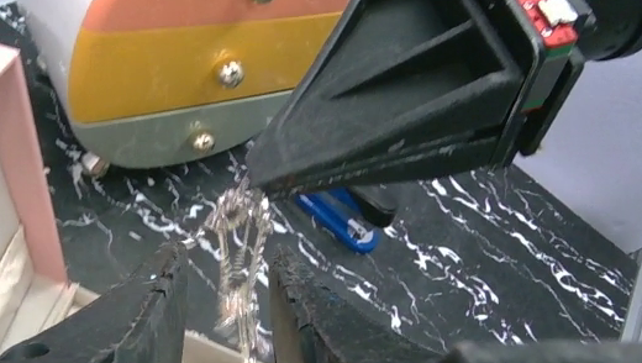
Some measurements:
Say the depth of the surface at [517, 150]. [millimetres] 197
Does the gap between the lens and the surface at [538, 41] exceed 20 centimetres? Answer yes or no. no
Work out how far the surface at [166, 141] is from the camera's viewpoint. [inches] 16.8
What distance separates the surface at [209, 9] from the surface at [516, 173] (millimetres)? 512
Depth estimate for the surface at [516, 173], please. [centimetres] 72.8
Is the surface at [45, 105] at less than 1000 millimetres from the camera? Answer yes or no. yes
